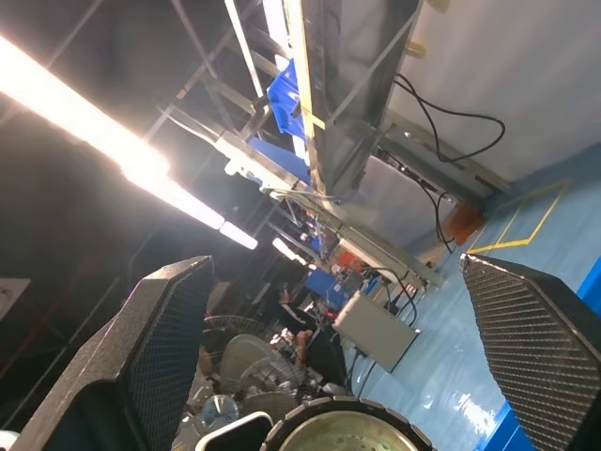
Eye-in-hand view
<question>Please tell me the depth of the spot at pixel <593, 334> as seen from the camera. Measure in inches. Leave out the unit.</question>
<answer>2.5</answer>
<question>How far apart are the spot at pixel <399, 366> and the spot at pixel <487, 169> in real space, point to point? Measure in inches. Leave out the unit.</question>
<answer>22.6</answer>
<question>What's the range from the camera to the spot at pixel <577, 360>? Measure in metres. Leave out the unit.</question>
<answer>0.065</answer>
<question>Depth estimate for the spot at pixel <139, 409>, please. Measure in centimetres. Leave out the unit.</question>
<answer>6.2</answer>
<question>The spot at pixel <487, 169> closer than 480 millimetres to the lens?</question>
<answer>no</answer>
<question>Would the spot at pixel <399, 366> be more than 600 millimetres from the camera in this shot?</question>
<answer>yes</answer>
